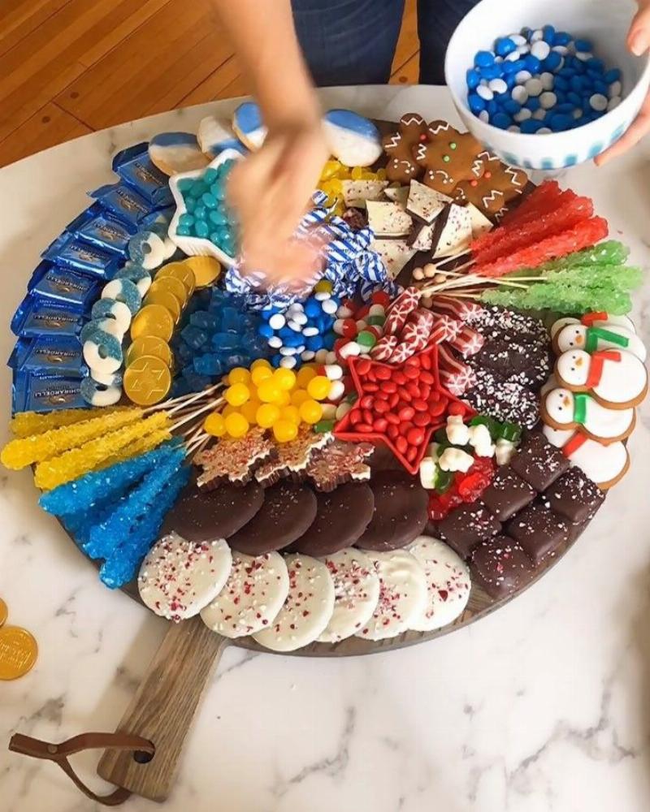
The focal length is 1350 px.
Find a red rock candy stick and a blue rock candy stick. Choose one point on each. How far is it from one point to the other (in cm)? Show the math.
Red rock candy stick: pixel (548, 249), depth ~ 109.2 cm
Blue rock candy stick: pixel (102, 482), depth ~ 103.4 cm
Difference across the image ~ 39.6 cm
Depth difference = 109.2 - 103.4 = 5.8 cm
Straight-line distance = sqrt(difference across the image**2 + depth difference**2) = sqrt(39.6**2 + 5.8**2) = 40.0 cm
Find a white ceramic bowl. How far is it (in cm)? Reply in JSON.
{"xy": [181, 209], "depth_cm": 111.3}
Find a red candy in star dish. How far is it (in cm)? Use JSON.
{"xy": [399, 405], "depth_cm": 106.1}
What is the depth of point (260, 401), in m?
1.074
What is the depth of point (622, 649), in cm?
101.6
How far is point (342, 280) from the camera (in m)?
1.127
